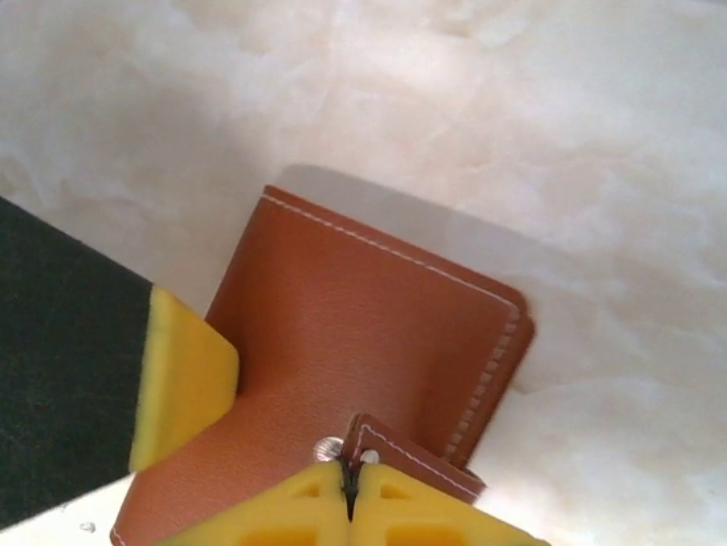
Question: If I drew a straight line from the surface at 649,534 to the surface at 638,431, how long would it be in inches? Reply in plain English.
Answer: Close to 1.0 in.

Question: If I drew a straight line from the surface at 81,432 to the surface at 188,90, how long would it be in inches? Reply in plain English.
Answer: Close to 4.1 in.

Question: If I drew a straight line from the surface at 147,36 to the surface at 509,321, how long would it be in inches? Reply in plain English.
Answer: Close to 5.2 in.

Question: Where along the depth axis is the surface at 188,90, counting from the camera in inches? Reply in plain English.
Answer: It's about 6.0 in away.

